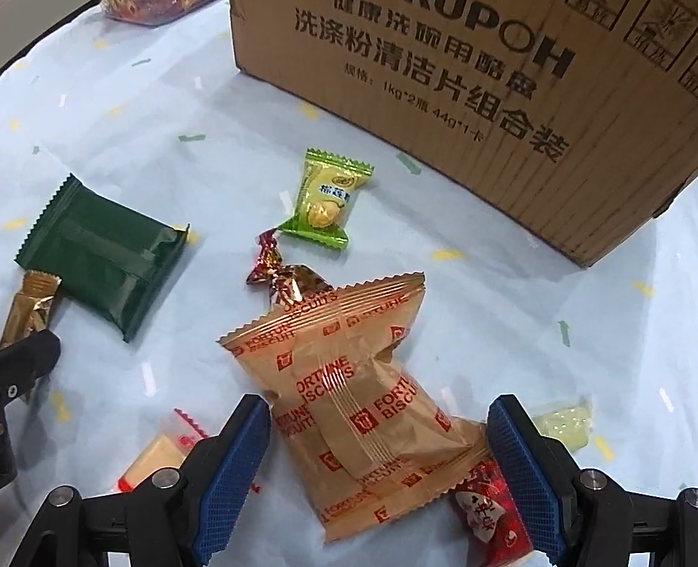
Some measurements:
Query: Which is farther away in this picture, the green-yellow candy @ (326, 194) or the open cardboard box @ (501, 47)? Reply in plain English.
Result: Farther: the green-yellow candy
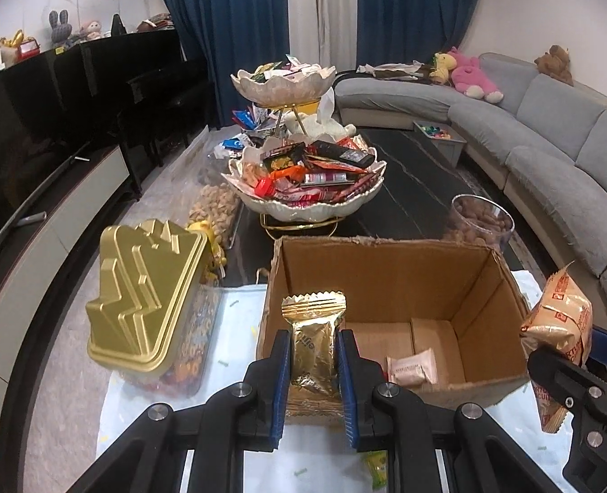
Query: Which is farther away in this picture, the cardboard box @ (388, 322) or the surface at (298, 470)? Reply in plain English.
Result: Farther: the cardboard box @ (388, 322)
